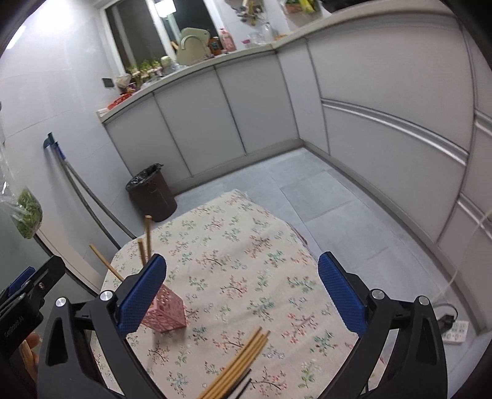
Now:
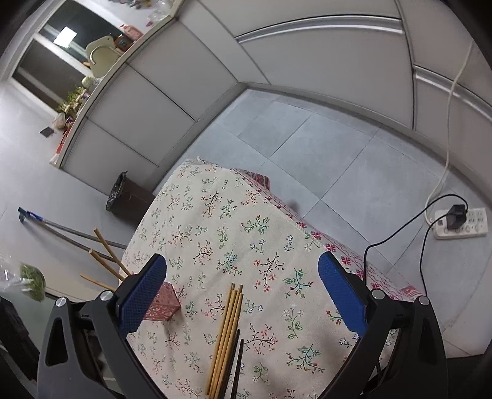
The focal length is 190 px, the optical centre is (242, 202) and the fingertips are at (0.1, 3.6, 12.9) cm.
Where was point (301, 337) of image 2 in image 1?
[310, 388]
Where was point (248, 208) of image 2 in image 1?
[297, 266]
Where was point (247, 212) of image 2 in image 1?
[295, 269]
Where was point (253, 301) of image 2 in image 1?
[276, 348]
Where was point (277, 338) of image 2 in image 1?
[286, 385]
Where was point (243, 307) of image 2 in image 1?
[263, 350]
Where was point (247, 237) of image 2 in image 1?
[289, 290]
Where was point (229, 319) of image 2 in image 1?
[244, 358]
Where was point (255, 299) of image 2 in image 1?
[279, 346]
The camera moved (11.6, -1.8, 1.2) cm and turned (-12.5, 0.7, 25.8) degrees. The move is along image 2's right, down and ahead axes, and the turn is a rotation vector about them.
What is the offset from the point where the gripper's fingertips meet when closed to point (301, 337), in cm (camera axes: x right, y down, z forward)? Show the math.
Match in image 1: (310, 388)
Lens distortion: too large to triangulate
Depth ~ 19.3 cm
Right of the camera ~ 7.6 cm
Down from the camera ~ 17.6 cm
From the fingertips = (right, down, depth) - fingertips = (7.6, 17.6, 19.3) - (0.1, 3.6, 12.9) = (7.5, 14.0, 6.4) cm
If I closed now, would that point be between the fingertips? no
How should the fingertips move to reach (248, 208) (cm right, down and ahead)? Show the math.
Match in image 1: (297, 266)
Lens distortion: too large to triangulate
Depth ~ 33.9 cm
Right of the camera = (x - centre x) * depth / focal length = (248 - 242) * 33.9 / 190 = 1.1 cm
Down from the camera = (y - centre y) * depth / focal length = (208 - 202) * 33.9 / 190 = 1.1 cm
From the fingertips = (right, down, depth) - fingertips = (1.1, 1.1, 33.9) - (0.1, 3.6, 12.9) = (1.0, -2.5, 21.0) cm
If I closed now, would that point be between the fingertips? no
